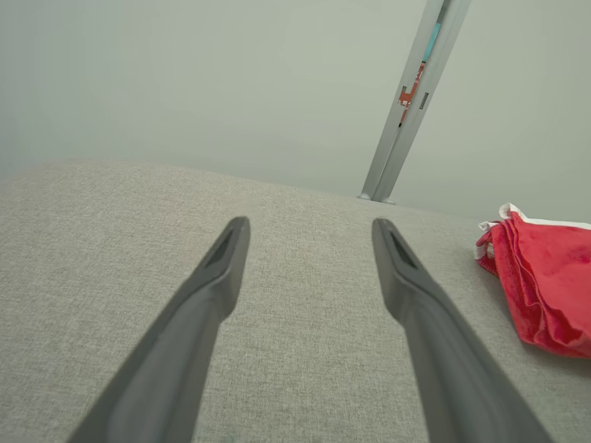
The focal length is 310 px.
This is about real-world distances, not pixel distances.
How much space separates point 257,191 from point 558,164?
2.485 feet

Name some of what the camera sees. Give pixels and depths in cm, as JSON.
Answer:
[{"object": "metal post", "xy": [410, 102], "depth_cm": 64.3}, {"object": "garment", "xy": [571, 296], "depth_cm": 25.2}]

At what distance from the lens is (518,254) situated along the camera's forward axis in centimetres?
28.2

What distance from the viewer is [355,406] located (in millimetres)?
189

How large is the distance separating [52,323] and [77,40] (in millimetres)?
646

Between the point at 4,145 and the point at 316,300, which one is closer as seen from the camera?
the point at 316,300

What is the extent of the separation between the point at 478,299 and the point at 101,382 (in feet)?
1.009

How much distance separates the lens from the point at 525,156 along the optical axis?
69.8 cm

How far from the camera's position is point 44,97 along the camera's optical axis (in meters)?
0.647

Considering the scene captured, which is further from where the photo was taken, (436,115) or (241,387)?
(436,115)

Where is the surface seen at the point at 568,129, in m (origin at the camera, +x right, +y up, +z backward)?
(0.625, 0.210, -0.663)

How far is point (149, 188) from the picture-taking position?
1.152ft

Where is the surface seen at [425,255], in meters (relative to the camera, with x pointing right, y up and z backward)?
(0.143, -0.037, -0.334)

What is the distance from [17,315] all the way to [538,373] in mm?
376

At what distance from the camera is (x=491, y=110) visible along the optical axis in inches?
25.42

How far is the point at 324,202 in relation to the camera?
1.329ft

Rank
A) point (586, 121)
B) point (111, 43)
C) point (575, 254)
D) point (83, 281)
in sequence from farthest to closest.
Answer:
point (586, 121), point (111, 43), point (575, 254), point (83, 281)

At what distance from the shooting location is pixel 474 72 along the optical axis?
60.6cm
